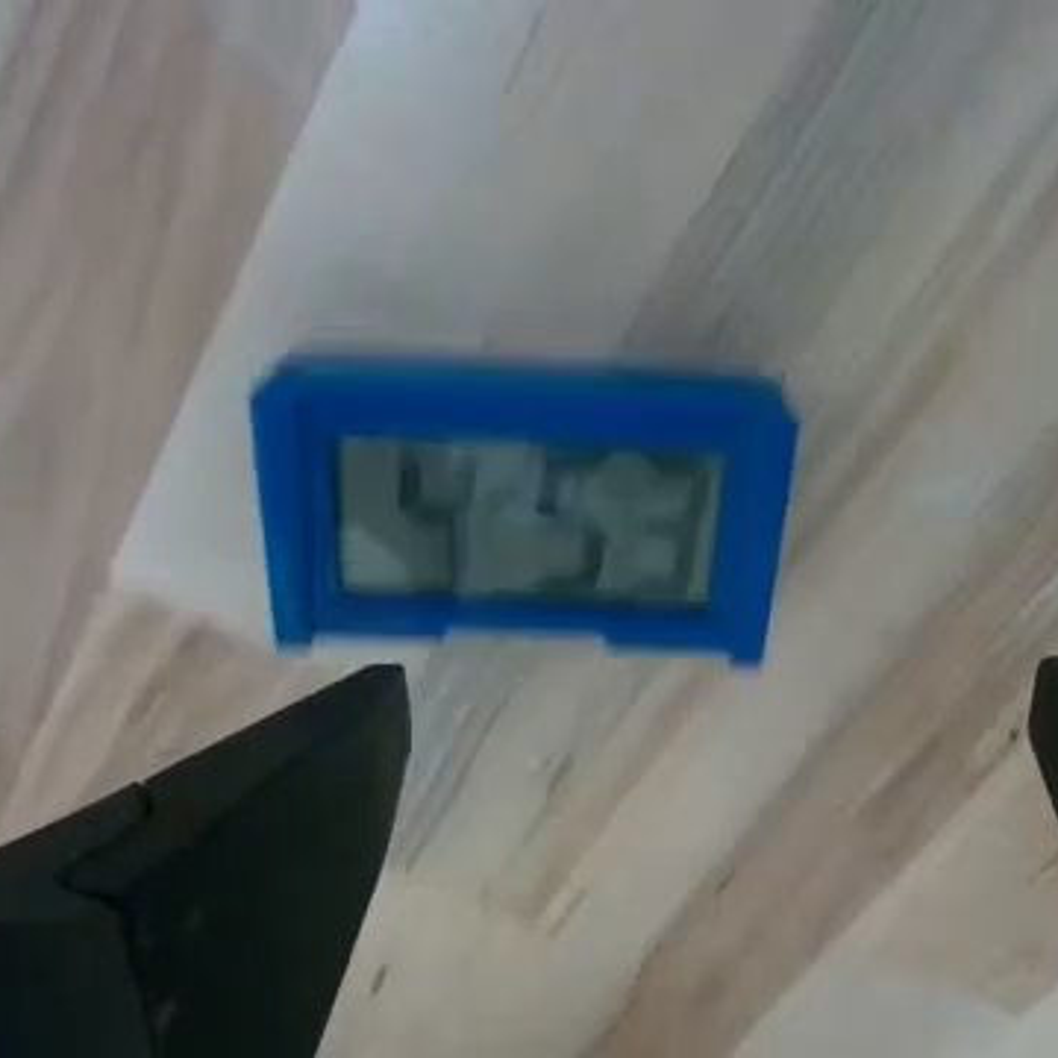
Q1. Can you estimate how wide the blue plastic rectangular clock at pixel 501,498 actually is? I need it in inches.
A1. 1.3 inches

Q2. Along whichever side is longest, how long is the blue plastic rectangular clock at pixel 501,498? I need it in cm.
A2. 6.4 centimetres

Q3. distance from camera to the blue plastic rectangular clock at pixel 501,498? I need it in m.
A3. 0.117 metres

